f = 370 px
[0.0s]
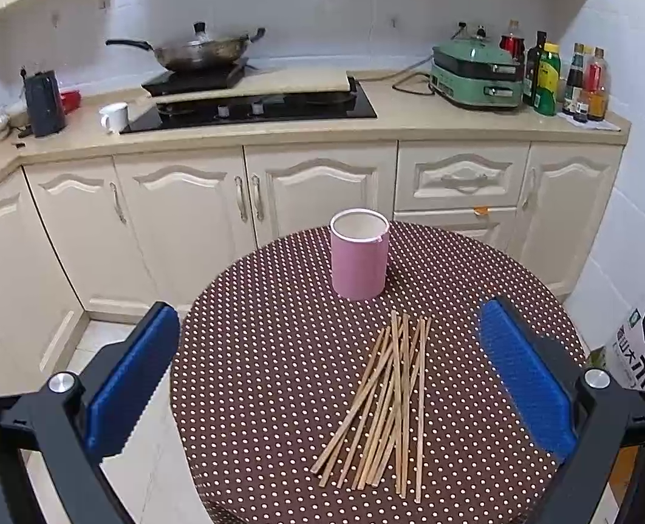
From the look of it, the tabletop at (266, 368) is 0.433 meters from the camera.
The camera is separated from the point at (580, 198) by 0.992 meters.
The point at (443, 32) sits 1.161 meters from the camera.
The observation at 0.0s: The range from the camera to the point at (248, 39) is 0.965 meters.
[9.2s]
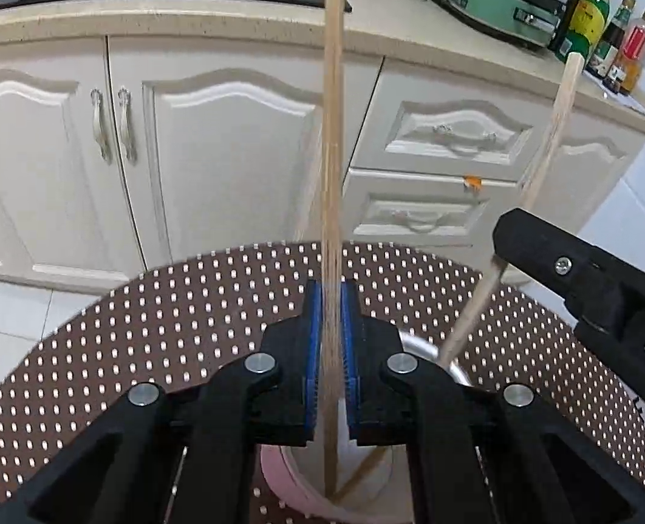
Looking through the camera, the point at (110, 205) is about 0.624 meters away.
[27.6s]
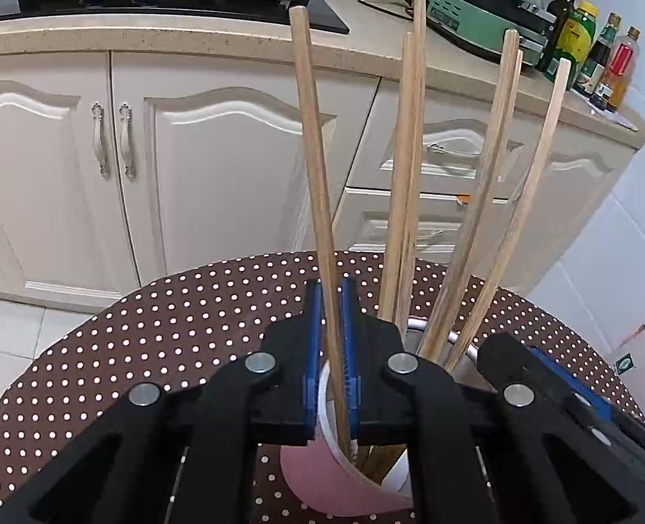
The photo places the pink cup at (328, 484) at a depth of 0.132 meters.
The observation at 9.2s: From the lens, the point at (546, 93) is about 0.532 meters away.
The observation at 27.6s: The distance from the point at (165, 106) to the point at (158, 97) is 0.018 meters.
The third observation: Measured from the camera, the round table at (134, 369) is 0.210 meters away.
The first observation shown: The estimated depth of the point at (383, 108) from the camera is 0.990 meters.
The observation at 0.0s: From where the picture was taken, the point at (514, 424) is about 0.343 meters away.
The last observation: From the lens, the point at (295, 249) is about 0.759 meters away.
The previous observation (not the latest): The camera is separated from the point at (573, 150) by 0.670 meters.
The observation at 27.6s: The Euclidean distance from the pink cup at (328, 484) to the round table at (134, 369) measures 0.144 meters.
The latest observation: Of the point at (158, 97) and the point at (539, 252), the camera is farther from the point at (539, 252).
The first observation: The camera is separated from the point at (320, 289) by 0.544 meters.
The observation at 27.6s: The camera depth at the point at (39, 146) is 0.467 meters.
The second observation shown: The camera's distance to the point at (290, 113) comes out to 0.524 meters.
